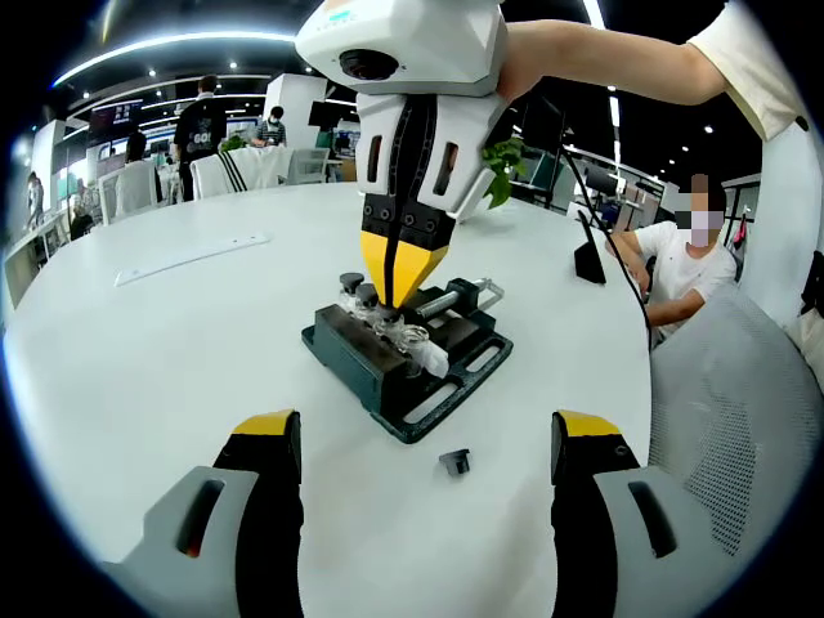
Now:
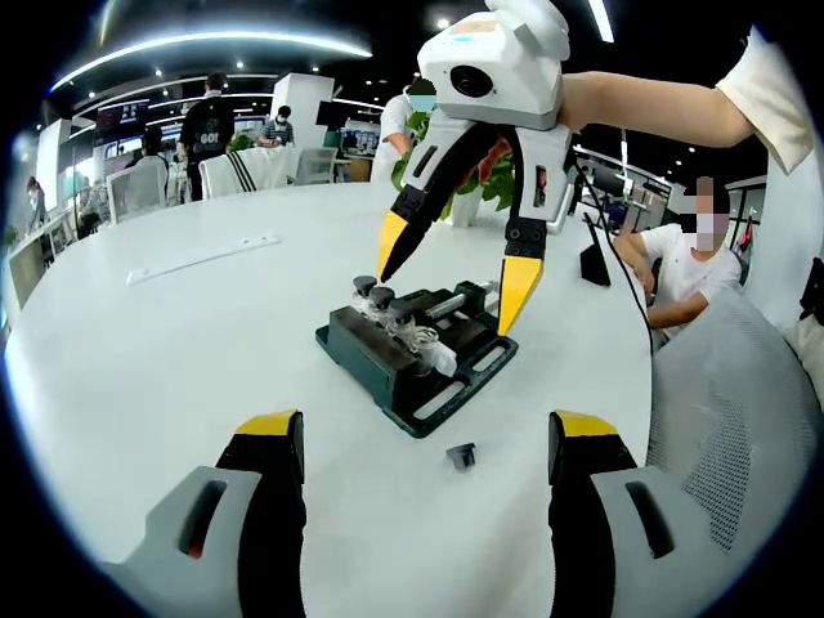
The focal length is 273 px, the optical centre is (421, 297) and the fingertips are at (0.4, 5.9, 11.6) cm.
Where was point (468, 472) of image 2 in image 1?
[463, 479]
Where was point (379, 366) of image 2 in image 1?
[366, 367]
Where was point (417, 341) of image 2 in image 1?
[407, 341]
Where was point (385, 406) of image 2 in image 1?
[373, 409]
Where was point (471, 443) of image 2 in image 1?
[466, 449]
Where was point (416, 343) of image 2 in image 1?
[405, 342]
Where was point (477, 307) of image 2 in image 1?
[469, 305]
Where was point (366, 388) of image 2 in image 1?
[353, 390]
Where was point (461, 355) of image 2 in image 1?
[453, 356]
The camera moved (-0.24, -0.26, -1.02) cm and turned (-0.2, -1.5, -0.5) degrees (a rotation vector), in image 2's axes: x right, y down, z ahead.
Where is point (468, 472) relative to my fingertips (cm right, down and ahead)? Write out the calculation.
Same point in image 1: (463, 479)
Lens distortion: too large to triangulate
Depth by eye ≈ 15.1 cm
Right of the camera ≈ 3.1 cm
Down from the camera ≈ 11.6 cm
Offset = (right, down, depth) - fingertips = (3.1, 11.6, 15.1) - (0.4, 5.9, 11.6) = (2.7, 5.7, 3.5) cm
Would the fingertips close on that exact spot? no
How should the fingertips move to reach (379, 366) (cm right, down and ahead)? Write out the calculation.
Same point in image 1: (366, 367)
Lens distortion: small
Without the rotation = (366, 367) rotated by (0.2, 1.5, 0.5) degrees = (373, 365)
Parallax in x = 373 - 379 = -6 px, too small to triangulate
Depth by eye ≈ 17.7 cm
Right of the camera = (x - centre x) · depth / focal length = (379 - 421) · 17.7 / 273 = -2.7 cm
Down from the camera = (y - centre y) · depth / focal length = (366 - 297) · 17.7 / 273 = 4.5 cm
Offset = (right, down, depth) - fingertips = (-2.7, 4.5, 17.7) - (0.4, 5.9, 11.6) = (-3.1, -1.4, 6.1) cm
Would the fingertips close on that exact spot? no
